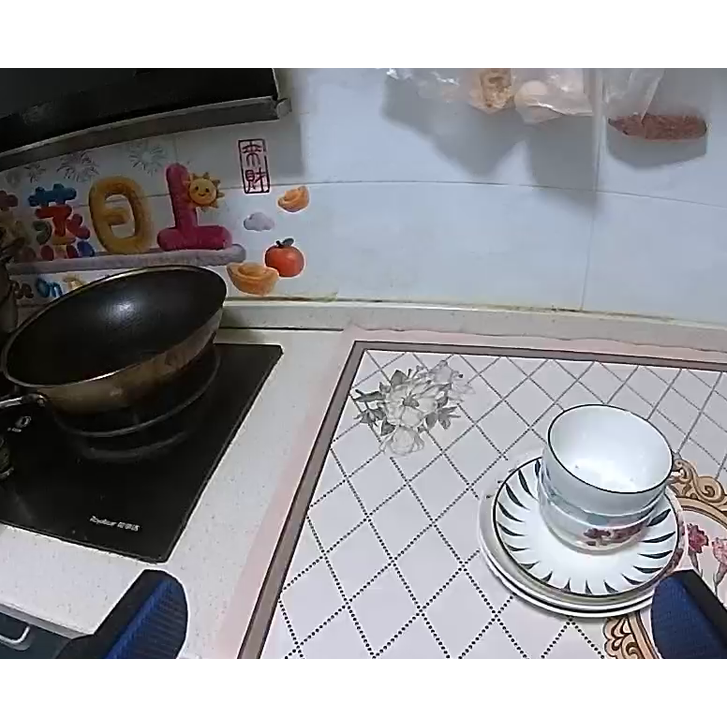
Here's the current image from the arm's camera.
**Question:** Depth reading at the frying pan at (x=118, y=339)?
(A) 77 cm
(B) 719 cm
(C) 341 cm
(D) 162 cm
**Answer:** (A) 77 cm

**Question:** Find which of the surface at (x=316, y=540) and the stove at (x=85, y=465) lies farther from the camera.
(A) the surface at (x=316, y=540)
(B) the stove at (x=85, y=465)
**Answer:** (B) the stove at (x=85, y=465)

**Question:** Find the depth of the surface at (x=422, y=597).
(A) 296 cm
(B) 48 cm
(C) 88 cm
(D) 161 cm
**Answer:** (B) 48 cm

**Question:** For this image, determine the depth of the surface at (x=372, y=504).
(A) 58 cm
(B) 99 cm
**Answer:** (A) 58 cm

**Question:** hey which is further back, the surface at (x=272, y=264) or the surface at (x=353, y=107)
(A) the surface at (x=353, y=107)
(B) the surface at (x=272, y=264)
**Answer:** (B) the surface at (x=272, y=264)

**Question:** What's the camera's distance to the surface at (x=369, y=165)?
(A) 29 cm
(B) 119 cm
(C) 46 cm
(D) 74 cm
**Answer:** (D) 74 cm

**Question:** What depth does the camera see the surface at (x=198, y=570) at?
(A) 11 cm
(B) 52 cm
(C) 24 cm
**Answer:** (B) 52 cm

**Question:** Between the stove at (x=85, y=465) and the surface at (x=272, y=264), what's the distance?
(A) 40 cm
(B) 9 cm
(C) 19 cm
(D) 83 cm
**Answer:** (A) 40 cm

